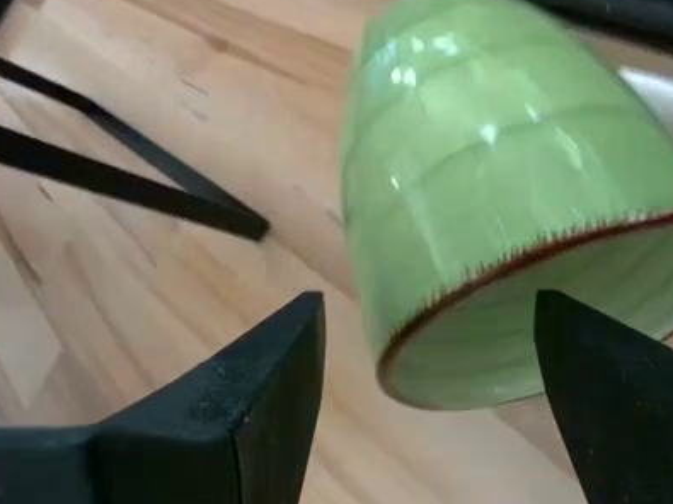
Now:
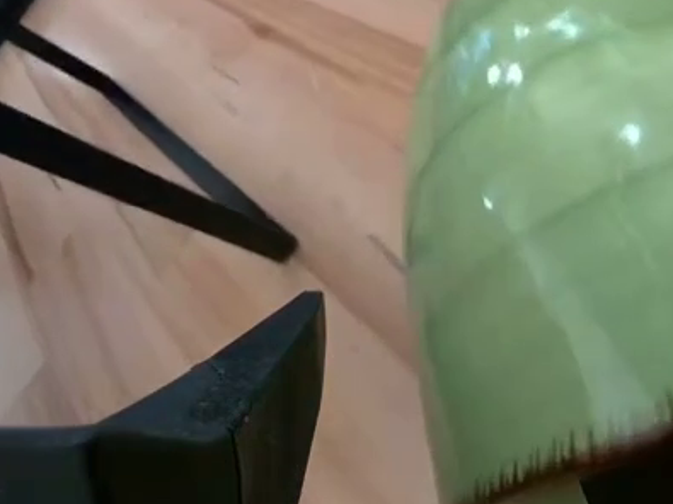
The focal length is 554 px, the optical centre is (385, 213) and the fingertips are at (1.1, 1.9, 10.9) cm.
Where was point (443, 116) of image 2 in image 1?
[363, 111]
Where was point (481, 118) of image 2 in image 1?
[388, 111]
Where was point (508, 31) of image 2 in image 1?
[409, 47]
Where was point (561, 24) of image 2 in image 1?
[445, 44]
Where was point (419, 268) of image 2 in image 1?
[354, 223]
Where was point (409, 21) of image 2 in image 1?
[343, 30]
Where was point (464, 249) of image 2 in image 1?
[376, 202]
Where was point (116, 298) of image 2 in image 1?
[120, 289]
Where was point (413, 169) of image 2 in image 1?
[343, 152]
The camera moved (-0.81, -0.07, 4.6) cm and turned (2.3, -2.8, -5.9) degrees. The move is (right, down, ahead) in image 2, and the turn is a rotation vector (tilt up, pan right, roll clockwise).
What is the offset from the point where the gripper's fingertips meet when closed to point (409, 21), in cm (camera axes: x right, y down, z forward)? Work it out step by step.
Same point in image 1: (343, 30)
Lens distortion: small
With the camera's turn undone = (343, 30) rotated by (-2.3, 2.8, 5.9) degrees = (388, 53)
Disparity in y = 53 - 21 = 32 px
Pixels from centre = 53 - 213 = -160 px
Depth = (focal length * move down - pixels from centre * move ahead) / disparity = (554 * (-0.07) - (-160) * 4.6) / 32 = (-38.78 - (-736)) / 32 = 697.22 / 32 = 21.8 cm
Right of the camera = (x - centre x) * depth / focal length = (409 - 385) * 21.8 / 554 = 0.9 cm
Down from the camera = (y - centre y) * depth / focal length = (21 - 213) * 21.8 / 554 = -7.6 cm
From the fingertips = (right, down, depth) - fingertips = (0.9, -7.6, 21.8) - (1.1, 1.9, 10.9) = (-0.2, -9.5, 10.9) cm
Is that point where the fingertips would close? no
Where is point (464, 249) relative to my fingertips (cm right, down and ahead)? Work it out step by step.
Same point in image 1: (376, 202)
Lens distortion: small
With the camera's turn undone = (376, 202) rotated by (-2.3, 2.8, 5.9) degrees = (403, 225)
Disparity in x = 403 - 464 = -61 px
Pixels from centre = 403 - 385 = 18 px
Depth = (focal length * move right - pixels from centre * move ahead) / disparity = (554 * (-0.81) - 18 * 4.6) / (-61) = (-448.74 - 82.8) / (-61) = -531.54 / (-61) = 8.7 cm
Right of the camera = (x - centre x) * depth / focal length = (464 - 385) * 8.7 / 554 = 1.2 cm
Down from the camera = (y - centre y) * depth / focal length = (249 - 213) * 8.7 / 554 = 0.6 cm
From the fingertips = (right, down, depth) - fingertips = (1.2, 0.6, 8.7) - (1.1, 1.9, 10.9) = (0.1, -1.3, -2.2) cm
Is that point where the fingertips would close? no
